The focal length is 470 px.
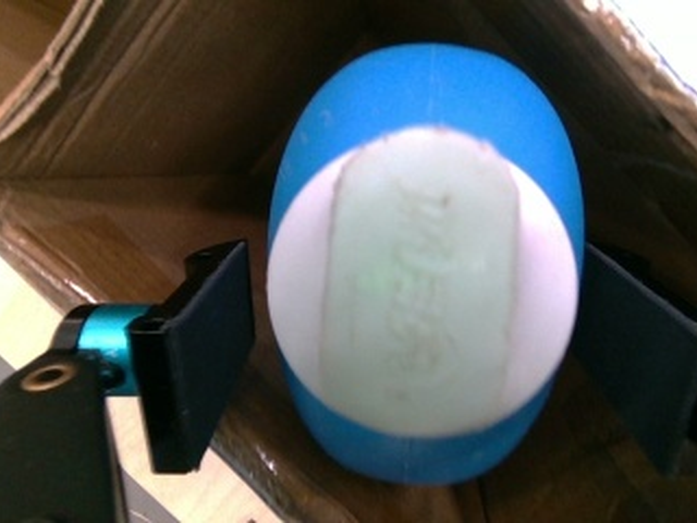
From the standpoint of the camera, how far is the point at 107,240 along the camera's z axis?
0.362 feet

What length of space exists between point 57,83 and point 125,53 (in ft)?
0.05

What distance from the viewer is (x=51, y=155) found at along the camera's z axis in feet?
0.32

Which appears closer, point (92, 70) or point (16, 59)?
point (92, 70)

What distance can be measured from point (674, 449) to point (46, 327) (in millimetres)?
330

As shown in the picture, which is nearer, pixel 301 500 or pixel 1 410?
pixel 1 410

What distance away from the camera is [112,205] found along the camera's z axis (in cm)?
12.1

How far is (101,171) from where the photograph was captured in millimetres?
121

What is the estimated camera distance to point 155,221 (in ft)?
0.45

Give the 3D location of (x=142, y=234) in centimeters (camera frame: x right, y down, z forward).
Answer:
(-5.3, -0.7, 12.5)

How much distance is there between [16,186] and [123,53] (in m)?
0.03

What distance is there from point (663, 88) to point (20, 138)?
0.11 m

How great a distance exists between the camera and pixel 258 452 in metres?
0.09

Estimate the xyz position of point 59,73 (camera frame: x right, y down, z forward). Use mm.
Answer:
(-48, -31, 80)

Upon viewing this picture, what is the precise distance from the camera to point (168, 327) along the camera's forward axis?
0.231 ft

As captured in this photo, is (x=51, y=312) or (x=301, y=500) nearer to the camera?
(x=301, y=500)

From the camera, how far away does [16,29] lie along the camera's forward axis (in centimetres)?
15.7

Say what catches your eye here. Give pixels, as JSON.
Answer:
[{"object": "bottle", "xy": [423, 99]}]
